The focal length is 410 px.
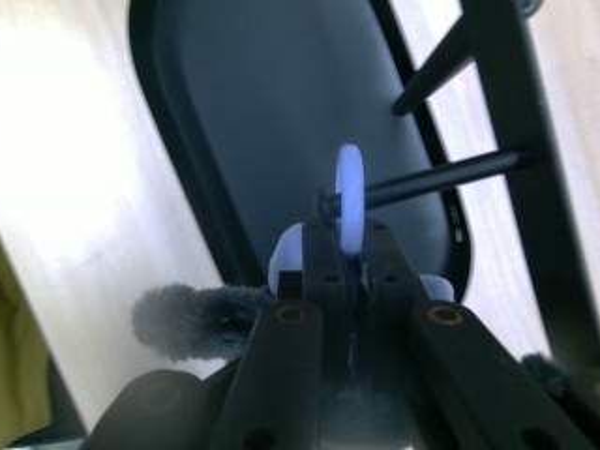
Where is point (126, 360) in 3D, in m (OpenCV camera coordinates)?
(-0.133, 0.104, 0.313)

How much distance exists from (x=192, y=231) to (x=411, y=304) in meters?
0.231

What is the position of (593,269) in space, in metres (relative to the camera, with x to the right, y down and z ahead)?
(0.190, 0.029, 0.259)

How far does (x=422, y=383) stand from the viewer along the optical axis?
0.231ft

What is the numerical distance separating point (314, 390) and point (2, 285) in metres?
0.415

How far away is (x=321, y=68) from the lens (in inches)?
10.07

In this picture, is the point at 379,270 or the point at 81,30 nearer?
the point at 379,270

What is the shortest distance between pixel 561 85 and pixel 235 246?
0.758 feet

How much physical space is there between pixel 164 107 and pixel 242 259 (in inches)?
4.53

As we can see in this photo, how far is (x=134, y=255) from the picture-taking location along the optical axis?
0.296 meters

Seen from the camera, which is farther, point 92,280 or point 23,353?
point 23,353

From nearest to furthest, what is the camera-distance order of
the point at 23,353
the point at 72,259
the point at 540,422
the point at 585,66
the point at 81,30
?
the point at 540,422
the point at 585,66
the point at 81,30
the point at 72,259
the point at 23,353

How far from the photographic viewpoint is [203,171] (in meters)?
0.277

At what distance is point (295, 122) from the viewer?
0.263m

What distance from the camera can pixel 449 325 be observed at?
0.224 feet

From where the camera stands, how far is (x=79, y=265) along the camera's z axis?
0.303 metres

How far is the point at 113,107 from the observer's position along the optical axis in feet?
0.913

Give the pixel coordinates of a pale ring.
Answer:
[347,195]
